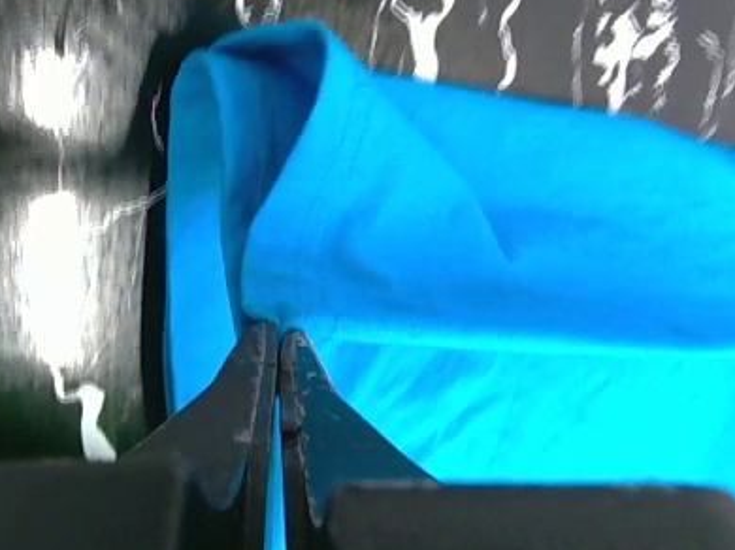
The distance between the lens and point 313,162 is 7.2 inches.
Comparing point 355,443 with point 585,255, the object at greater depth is point 585,255.
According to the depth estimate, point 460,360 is 11.7 inches from the camera.
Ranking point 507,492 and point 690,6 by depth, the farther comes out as point 690,6.
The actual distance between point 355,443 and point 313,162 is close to 4.2 inches.
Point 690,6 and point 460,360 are 6.7 inches apart.
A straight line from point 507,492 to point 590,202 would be 11.0 inches long.
